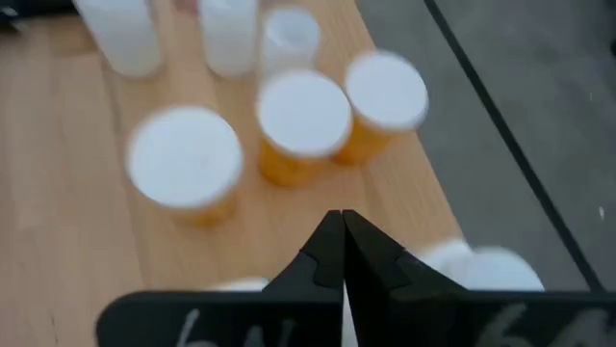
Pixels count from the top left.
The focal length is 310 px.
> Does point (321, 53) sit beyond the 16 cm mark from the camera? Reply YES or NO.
YES
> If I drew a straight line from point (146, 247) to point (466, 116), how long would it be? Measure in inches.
59.7 in
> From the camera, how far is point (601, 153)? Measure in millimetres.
1524 mm
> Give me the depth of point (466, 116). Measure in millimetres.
1410 mm
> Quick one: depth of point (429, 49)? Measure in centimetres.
148.4 cm
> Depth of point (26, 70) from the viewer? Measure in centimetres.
33.7 cm
